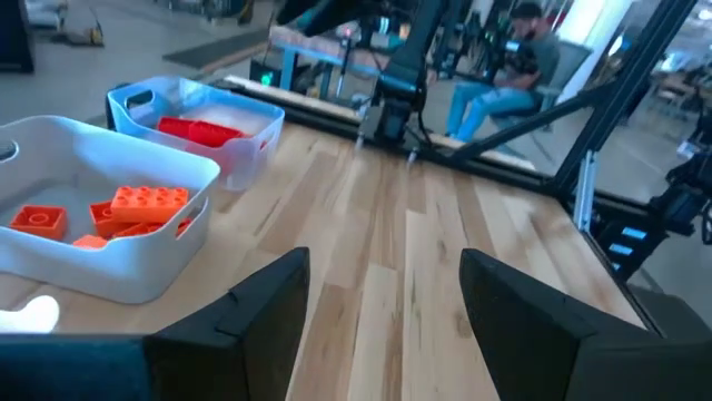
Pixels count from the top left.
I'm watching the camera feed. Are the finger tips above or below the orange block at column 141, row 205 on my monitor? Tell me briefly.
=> In the camera image, the finger tips are below the orange block at column 141, row 205.
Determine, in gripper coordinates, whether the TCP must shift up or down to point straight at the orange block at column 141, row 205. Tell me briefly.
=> Move the gripper down.
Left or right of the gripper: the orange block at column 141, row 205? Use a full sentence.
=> Compared with the jaws, the orange block at column 141, row 205 is off to the left.
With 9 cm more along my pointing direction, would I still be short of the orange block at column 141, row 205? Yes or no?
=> Yes.
